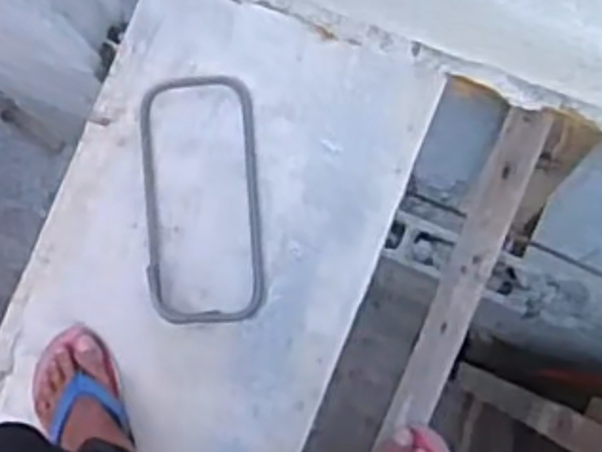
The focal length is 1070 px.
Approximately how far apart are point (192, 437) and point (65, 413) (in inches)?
6.21

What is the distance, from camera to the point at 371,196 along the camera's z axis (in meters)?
1.318

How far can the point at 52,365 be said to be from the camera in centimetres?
129.0

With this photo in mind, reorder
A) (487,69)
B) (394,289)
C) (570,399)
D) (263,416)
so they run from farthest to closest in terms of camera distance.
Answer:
(394,289), (570,399), (263,416), (487,69)

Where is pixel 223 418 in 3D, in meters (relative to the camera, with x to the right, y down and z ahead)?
(-0.095, 0.235, 1.289)

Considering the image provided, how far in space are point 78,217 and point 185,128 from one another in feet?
0.573

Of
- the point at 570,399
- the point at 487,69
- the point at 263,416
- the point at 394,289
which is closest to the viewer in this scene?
the point at 487,69

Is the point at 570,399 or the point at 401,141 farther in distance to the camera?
the point at 570,399

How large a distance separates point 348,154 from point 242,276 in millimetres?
201

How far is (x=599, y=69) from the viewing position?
2.018 feet

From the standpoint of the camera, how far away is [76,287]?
4.303 feet

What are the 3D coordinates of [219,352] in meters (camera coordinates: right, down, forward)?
(-0.100, 0.154, 1.295)

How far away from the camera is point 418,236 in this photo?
2.121 m

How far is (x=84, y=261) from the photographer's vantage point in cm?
131.4

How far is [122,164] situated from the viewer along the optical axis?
1.334m

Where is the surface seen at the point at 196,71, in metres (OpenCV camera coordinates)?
(-0.133, -0.198, 1.360)

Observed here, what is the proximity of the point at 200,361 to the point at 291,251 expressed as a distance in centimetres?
17.5

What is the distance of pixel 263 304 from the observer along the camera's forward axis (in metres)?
1.297

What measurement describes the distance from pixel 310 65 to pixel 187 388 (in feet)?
1.415

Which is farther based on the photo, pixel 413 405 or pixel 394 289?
pixel 394 289

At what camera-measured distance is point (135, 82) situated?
4.466 feet

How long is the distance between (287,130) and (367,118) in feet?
0.330

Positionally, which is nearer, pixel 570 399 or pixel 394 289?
pixel 570 399
